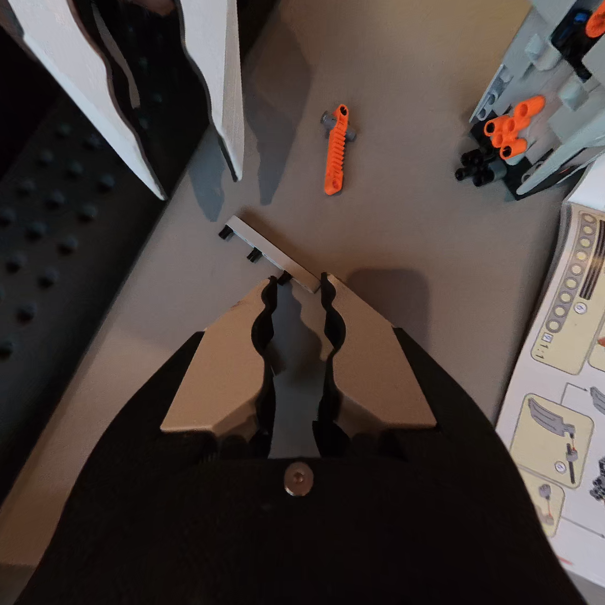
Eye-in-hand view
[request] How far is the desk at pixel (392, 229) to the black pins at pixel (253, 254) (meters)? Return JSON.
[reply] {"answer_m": 0.088}
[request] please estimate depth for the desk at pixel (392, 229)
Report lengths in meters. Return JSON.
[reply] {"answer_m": 0.159}
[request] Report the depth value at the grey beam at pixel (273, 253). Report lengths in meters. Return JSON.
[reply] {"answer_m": 0.153}
